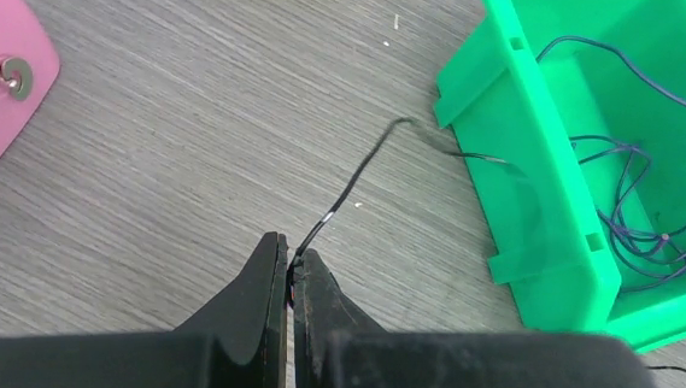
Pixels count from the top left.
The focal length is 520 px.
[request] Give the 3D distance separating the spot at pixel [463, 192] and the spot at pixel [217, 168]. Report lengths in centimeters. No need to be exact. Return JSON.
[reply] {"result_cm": 13}
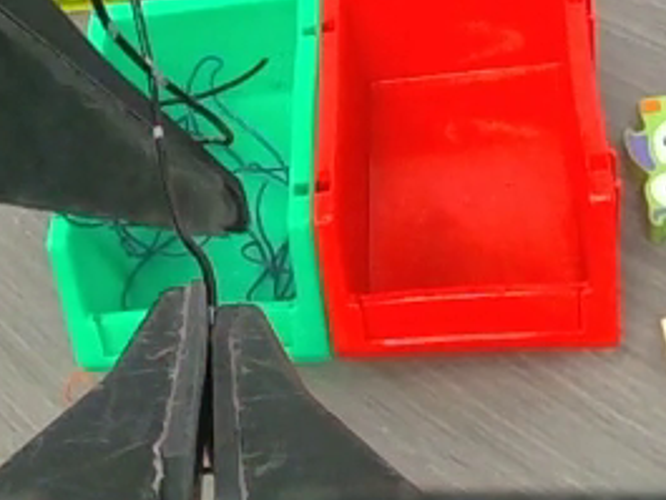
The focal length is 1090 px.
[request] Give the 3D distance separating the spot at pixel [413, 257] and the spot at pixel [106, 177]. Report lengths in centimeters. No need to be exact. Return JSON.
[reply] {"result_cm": 32}
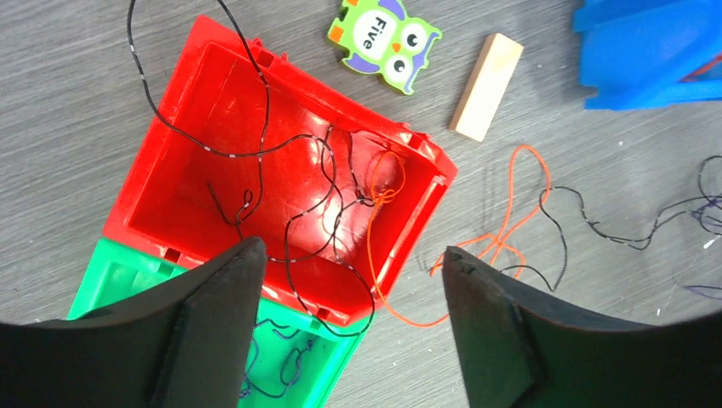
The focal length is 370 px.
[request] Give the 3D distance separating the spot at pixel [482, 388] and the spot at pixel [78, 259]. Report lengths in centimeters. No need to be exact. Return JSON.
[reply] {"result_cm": 28}
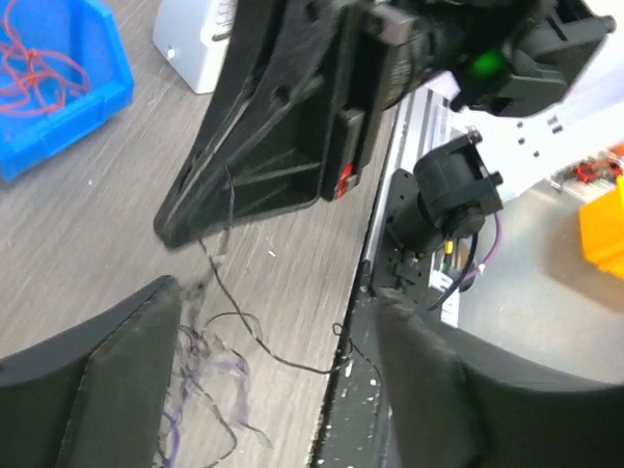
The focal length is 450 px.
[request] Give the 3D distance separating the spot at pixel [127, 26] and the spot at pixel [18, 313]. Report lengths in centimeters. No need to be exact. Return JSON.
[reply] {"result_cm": 38}
